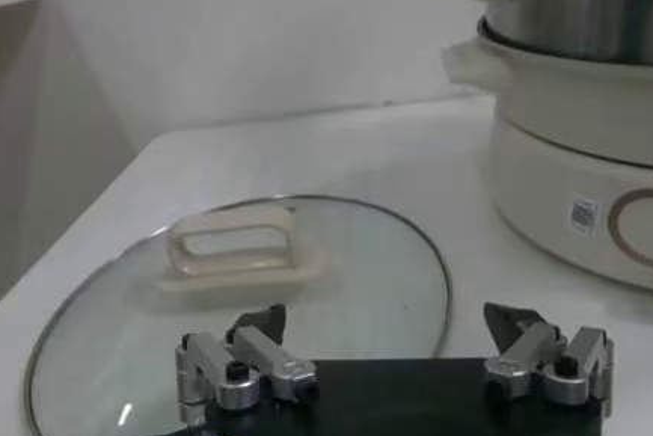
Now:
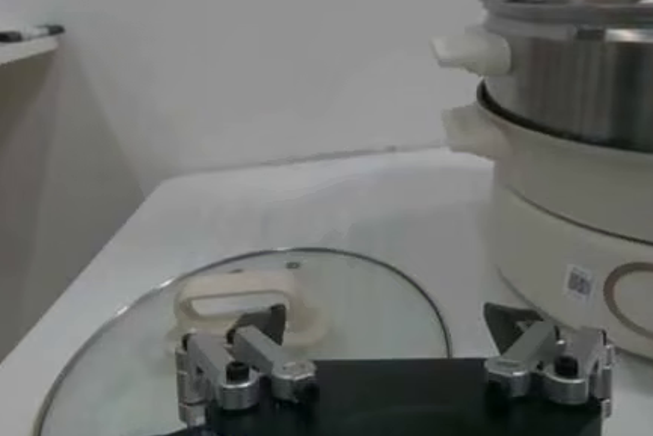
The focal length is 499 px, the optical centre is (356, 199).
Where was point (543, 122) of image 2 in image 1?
[547, 45]
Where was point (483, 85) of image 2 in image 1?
[484, 20]
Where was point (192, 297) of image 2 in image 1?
[186, 233]
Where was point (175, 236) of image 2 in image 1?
[169, 187]
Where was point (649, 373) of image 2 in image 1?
[652, 302]
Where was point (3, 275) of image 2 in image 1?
out of view
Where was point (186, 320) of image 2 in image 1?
[179, 259]
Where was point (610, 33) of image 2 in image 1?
out of view
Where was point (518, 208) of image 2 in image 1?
[519, 142]
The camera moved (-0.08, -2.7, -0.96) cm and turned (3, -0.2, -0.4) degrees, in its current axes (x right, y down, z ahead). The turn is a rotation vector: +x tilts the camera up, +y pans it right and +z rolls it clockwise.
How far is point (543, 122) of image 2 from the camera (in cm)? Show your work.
In image 1: (547, 45)
Lens distortion: small
Corrected for the turn = (547, 45) rotated by (-3, 0.2, 0.4) degrees = (547, 74)
Shift in y = 74 - 122 = -48 px
Pixels from centre = 74 - 199 = -125 px
Depth = (focal length × move down - pixels from centre × move ahead) / shift = (499 × (-2.7) - (-125) × (-0.96)) / (-48) = (-1347.3 - 120) / (-48) = -1467.3 / (-48) = 30.6 cm
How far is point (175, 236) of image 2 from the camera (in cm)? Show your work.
In image 1: (169, 187)
Lens distortion: small
Corrected for the turn = (169, 187) rotated by (-3, 0.2, 0.4) degrees = (171, 212)
Shift in y = 212 - 236 = -24 px
Pixels from centre = 212 - 199 = 13 px
Depth = (focal length × move down - pixels from centre × move ahead) / shift = (499 × (-2.7) - 13 × (-0.96)) / (-24) = (-1347.3 - (-12.48)) / (-24) = -1334.82 / (-24) = 55.6 cm
